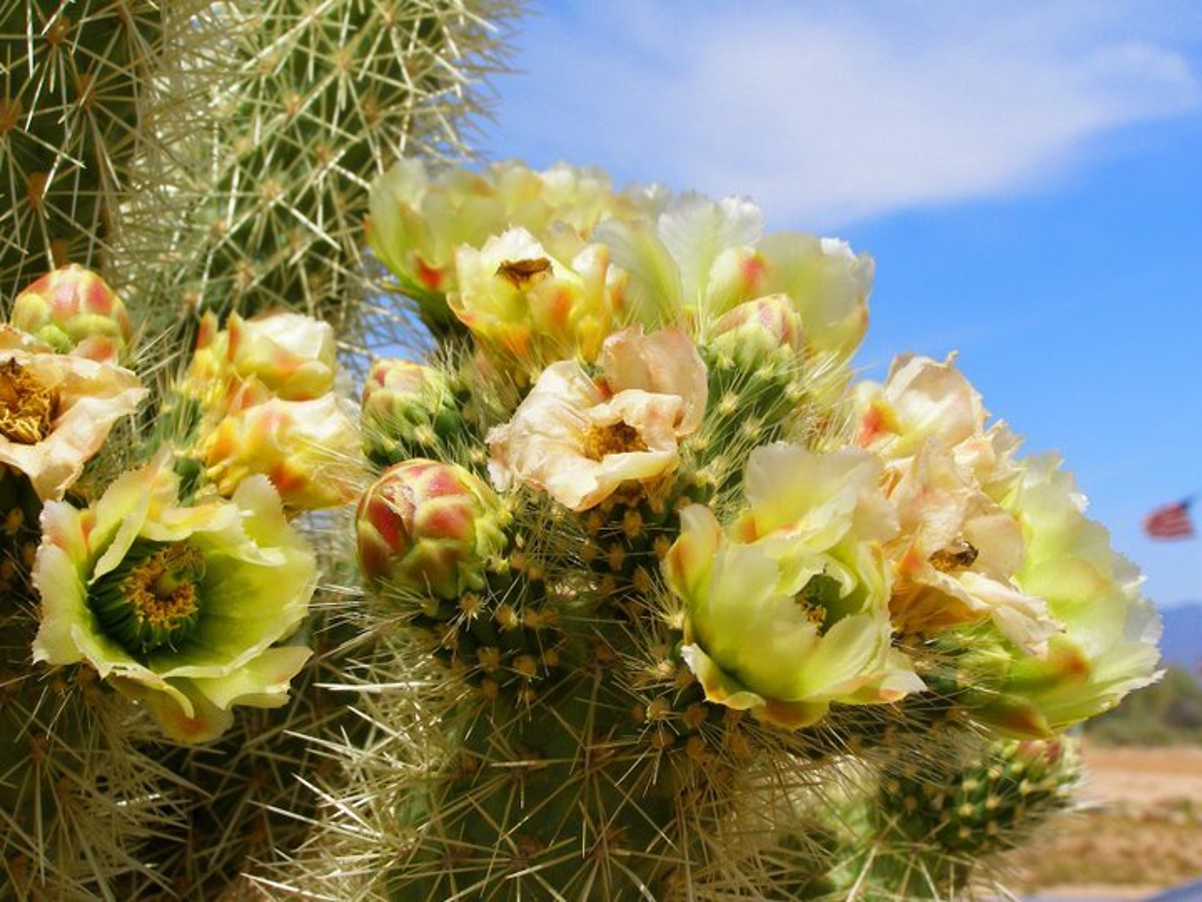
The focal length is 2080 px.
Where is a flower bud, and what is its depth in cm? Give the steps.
Pixel: (287, 451)
Opposite edges: (201, 441), (358, 458)
Size in the image = sqrt((358 - 201)^2 + (458 - 441)^2) = 158 px
Actual size ≈ 2.4 cm
Distance = focal length * actual size / size in the image = 2080 * 2.4 / 158 = 31.6 cm
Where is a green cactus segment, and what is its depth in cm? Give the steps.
Pixel: (561, 759)
Opposite edges: (528, 896), (601, 602)
Size in the image = sqrt((601 - 528)^2 + (896 - 602)^2) = 303 px
Actual size ≈ 4.2 cm
Distance = focal length * actual size / size in the image = 2080 * 4.2 / 303 = 28.8 cm
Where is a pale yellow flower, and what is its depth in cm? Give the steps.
Pixel: (177, 598)
Opposite edges: (40, 548), (308, 652)
Size in the image = sqrt((308 - 40)^2 + (652 - 548)^2) = 287 px
Actual size ≈ 4.0 cm
Distance = focal length * actual size / size in the image = 2080 * 4.0 / 287 = 29.0 cm
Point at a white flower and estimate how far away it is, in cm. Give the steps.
Pixel: (792, 590)
Opposite edges: (788, 727), (798, 446)
Size in the image = sqrt((798 - 788)^2 + (727 - 446)^2) = 281 px
Actual size ≈ 3.6 cm
Distance = focal length * actual size / size in the image = 2080 * 3.6 / 281 = 26.6 cm
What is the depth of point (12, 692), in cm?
30.4
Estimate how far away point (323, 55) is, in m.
0.45
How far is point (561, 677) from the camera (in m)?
0.29
